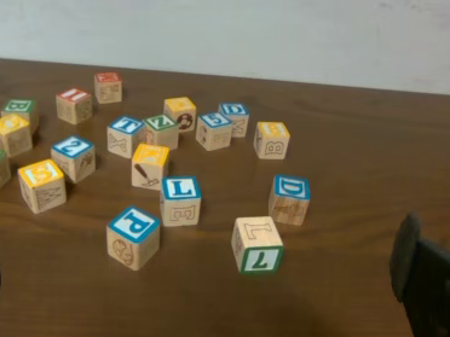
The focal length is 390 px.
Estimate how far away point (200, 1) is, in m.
0.565
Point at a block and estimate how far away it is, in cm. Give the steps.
Position in the image: (136, 226)
Edges: (118, 260), (147, 214)
Size in pixels = sqrt((147 - 118)**2 + (260 - 214)**2) = 54 px
Real size ~ 4.0 cm
Distance from the camera = focal length * real size / size in pixels = 390 * 4.0 / 54 = 28.9 cm
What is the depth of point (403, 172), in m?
0.436
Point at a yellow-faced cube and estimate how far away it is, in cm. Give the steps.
Position in the image: (41, 176)
Edges: (35, 163), (50, 207)
Size in pixels = sqrt((50 - 35)**2 + (207 - 163)**2) = 46 px
Real size ~ 4.1 cm
Distance from the camera = focal length * real size / size in pixels = 390 * 4.1 / 46 = 34.8 cm
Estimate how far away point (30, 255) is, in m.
0.297
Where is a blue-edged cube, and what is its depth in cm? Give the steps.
Position in the image: (180, 193)
Edges: (180, 176), (180, 225)
Size in pixels = 225 - 176 = 49 px
Real size ~ 4.1 cm
Distance from the camera = focal length * real size / size in pixels = 390 * 4.1 / 49 = 32.6 cm
